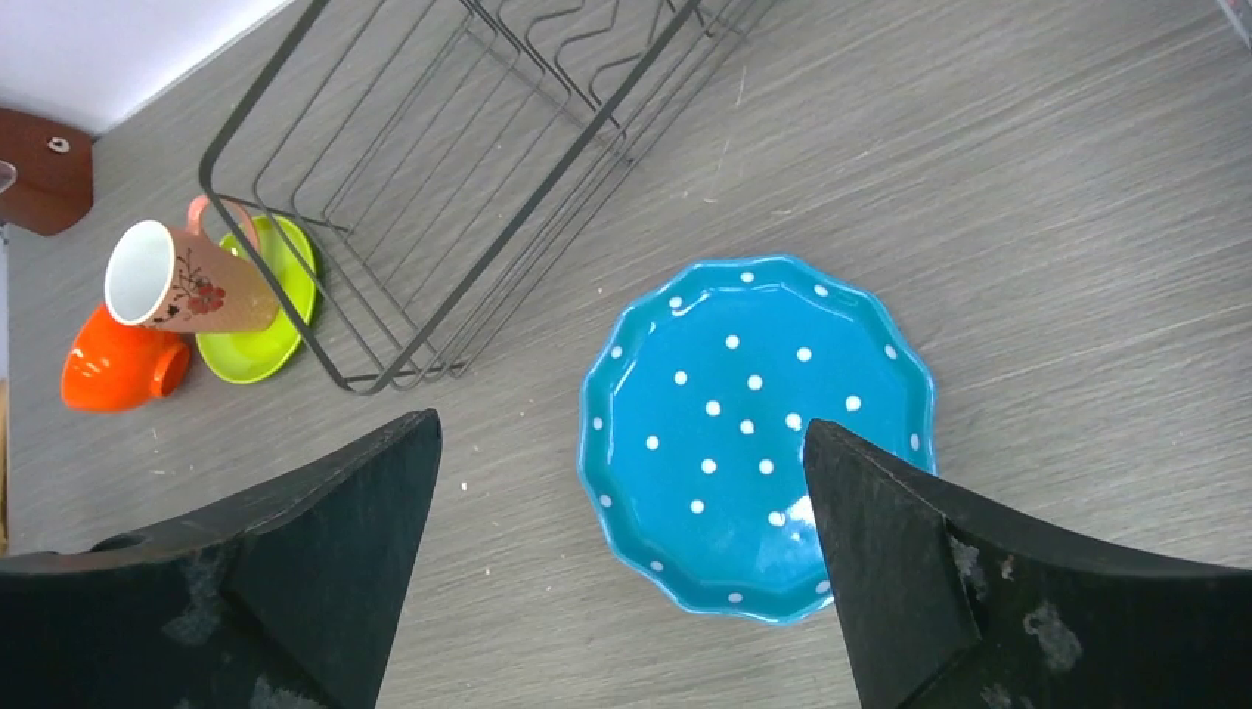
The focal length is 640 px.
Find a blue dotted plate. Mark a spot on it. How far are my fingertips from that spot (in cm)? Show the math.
Where the fingertips would meet: pixel (616, 429), depth ~ 14.9 cm
Blue dotted plate: pixel (758, 347), depth ~ 36.0 cm
Forward = object depth - fingertip depth = 36.0 - 14.9 = 21.1 cm
Right of the fingertips ~ 7.5 cm
Down from the fingertips ~ -2.2 cm
Distance = sqrt(forward**2 + right**2 + down**2) = sqrt(21.1**2 + 7.5**2 + (-2.2)**2) = 22.5 cm
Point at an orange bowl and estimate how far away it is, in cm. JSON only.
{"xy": [127, 361], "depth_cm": 53.5}
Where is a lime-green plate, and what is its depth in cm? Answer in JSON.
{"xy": [245, 355], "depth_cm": 56.4}
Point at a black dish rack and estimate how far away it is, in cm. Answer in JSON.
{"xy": [458, 118], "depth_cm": 51.4}
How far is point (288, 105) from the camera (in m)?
0.600
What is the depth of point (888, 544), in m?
0.102
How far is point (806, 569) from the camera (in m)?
0.334
